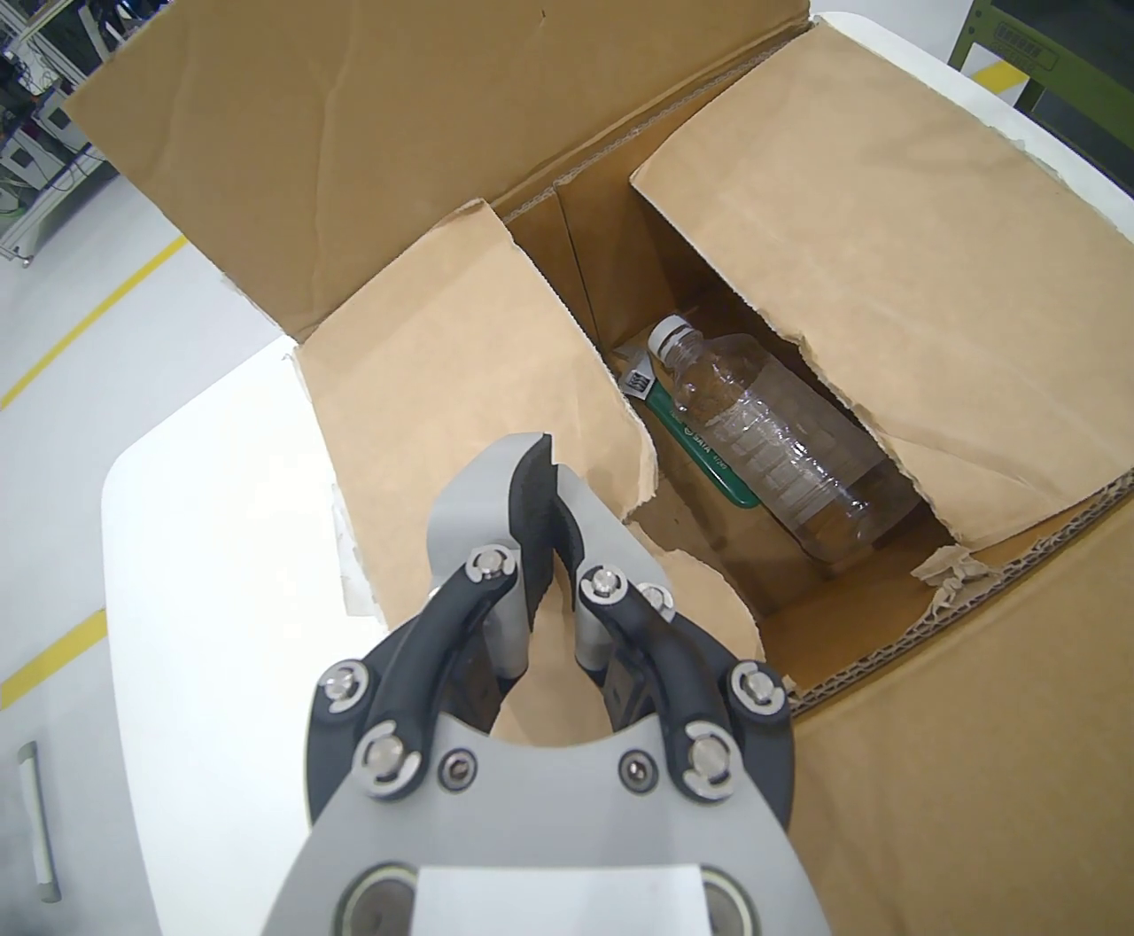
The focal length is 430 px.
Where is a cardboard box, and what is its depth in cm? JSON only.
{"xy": [954, 293], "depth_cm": 13.1}
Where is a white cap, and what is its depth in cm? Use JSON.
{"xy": [671, 326], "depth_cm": 28.3}
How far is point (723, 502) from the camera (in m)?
0.291
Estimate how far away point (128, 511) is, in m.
0.440
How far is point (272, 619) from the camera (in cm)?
35.6
